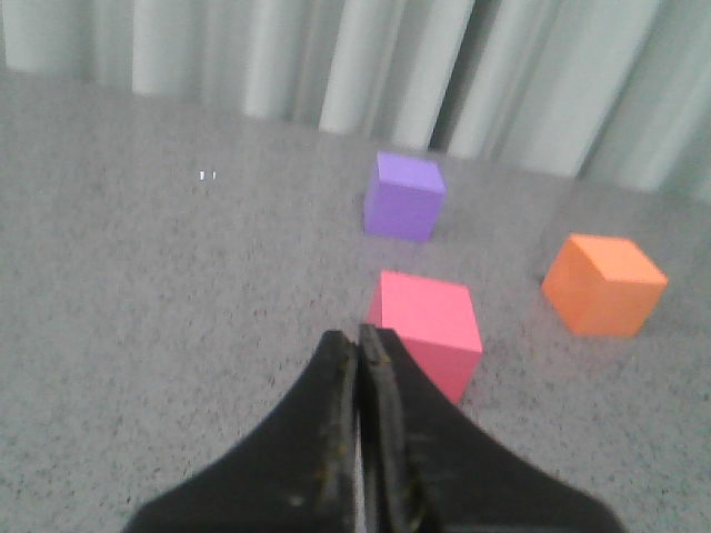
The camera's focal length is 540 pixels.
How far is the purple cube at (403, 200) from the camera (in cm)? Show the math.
Actual span ≈ 7.5 cm
Opposite edges: (397, 236), (412, 158)
Apparent span = √((412 − 397)² + (236 − 158)²) = 79 px
Distance from the camera = focal length × actual span / apparent span = 540 × 7.5 / 79 = 51.3 cm
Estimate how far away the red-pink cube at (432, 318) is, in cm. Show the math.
Actual span ≈ 8.2 cm
Opposite edges: (382, 271), (478, 362)
Apparent span = √((478 − 382)² + (362 − 271)²) = 132 px
Distance from the camera = focal length × actual span / apparent span = 540 × 8.2 / 132 = 33.5 cm
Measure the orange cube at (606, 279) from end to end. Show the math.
Actual span ≈ 9.5 cm
Opposite edges: (575, 332), (630, 239)
Apparent span = √((630 − 575)² + (332 − 239)²) = 108 px
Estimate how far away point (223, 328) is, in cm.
36.3
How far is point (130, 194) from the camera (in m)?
0.468
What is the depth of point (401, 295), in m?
0.336
